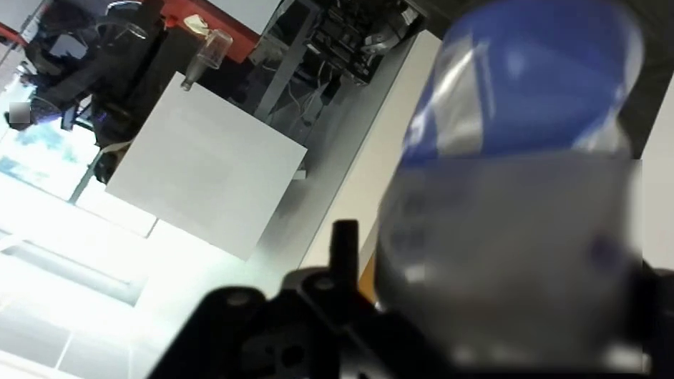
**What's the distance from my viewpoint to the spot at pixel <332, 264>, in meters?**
It's roughly 0.13 m from the lens.

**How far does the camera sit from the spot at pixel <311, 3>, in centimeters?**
The depth is 290 cm.

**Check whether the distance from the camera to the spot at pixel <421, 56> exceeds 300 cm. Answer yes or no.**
no

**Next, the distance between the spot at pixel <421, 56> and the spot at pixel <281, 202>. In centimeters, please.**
Just about 122 cm.

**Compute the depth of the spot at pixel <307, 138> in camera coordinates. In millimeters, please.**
Estimated at 3453 mm.

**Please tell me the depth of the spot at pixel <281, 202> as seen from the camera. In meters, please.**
Somewhere near 3.14 m.

